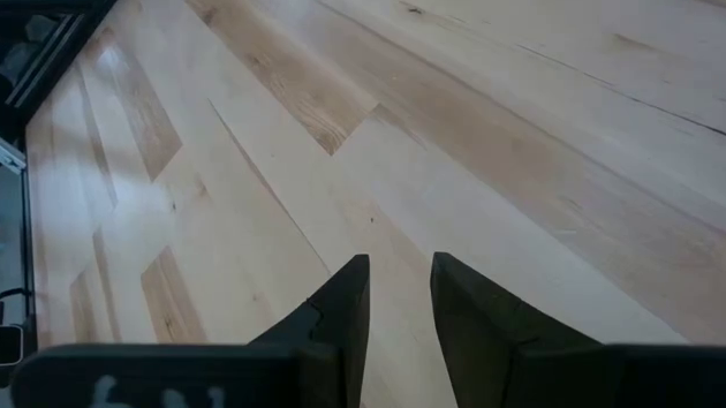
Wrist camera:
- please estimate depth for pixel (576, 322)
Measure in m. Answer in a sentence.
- Along the camera's viewing axis, pixel (576, 322) is 0.136 m out.
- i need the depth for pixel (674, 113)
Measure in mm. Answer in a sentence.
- The range from the camera to pixel (674, 113) is 142 mm.
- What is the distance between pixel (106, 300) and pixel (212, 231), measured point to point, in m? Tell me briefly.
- Straight-line distance, pixel (106, 300) to pixel (212, 231): 0.129 m.
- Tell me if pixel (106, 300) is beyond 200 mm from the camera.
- yep
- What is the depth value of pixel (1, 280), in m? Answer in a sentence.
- Pixel (1, 280) lies at roughly 0.409 m from the camera.
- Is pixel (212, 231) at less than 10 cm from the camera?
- nope
